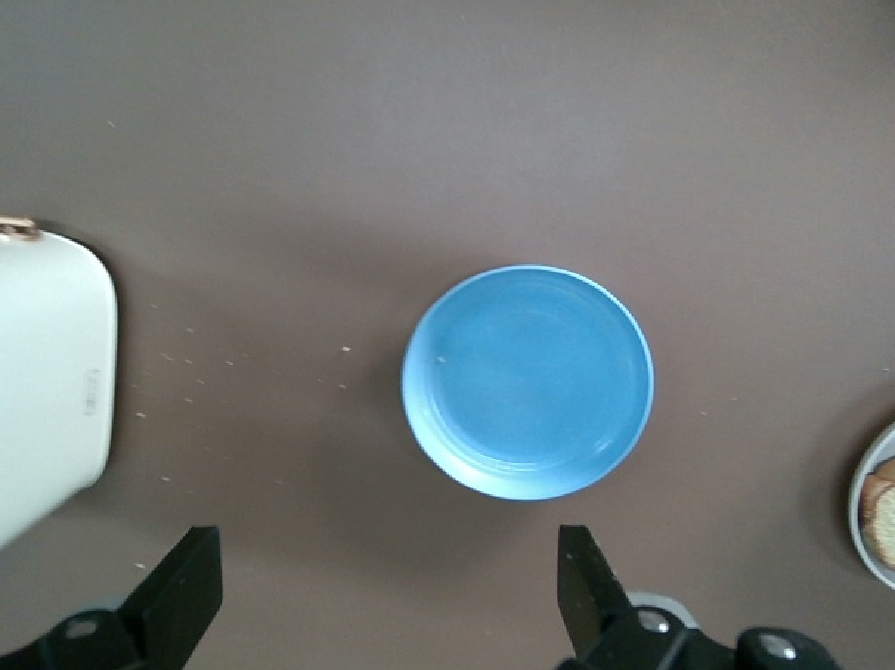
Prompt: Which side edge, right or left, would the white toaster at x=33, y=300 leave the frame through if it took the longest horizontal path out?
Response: Right

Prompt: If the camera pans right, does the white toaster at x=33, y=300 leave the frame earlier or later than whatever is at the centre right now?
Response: Earlier

